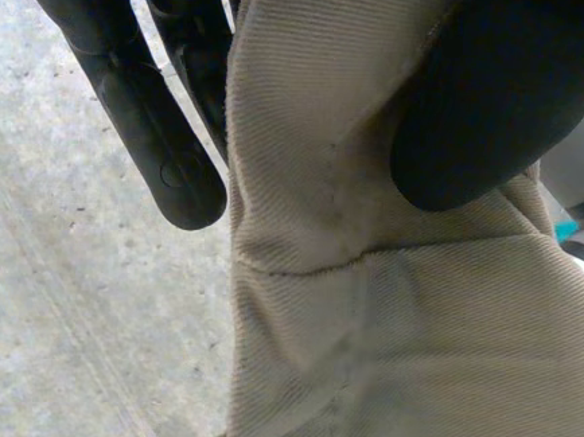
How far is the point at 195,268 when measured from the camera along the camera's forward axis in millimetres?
795

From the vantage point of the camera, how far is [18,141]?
0.723m

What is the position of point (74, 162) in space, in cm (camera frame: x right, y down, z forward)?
(-29.8, -7.8, 75.1)

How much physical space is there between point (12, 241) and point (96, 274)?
10.8 centimetres

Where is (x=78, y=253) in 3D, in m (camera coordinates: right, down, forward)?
(-0.282, 0.046, 0.725)

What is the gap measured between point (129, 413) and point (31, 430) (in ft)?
0.367

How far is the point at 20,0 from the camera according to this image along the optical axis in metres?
0.765

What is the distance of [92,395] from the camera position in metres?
0.690

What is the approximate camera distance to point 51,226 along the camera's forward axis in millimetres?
718

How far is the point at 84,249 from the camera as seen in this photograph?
0.730 m

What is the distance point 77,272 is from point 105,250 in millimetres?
46

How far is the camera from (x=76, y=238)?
728 mm

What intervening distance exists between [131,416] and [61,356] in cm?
11.7

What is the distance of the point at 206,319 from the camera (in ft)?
2.571

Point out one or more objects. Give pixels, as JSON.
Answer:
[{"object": "beige trousers", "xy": [442, 383]}]
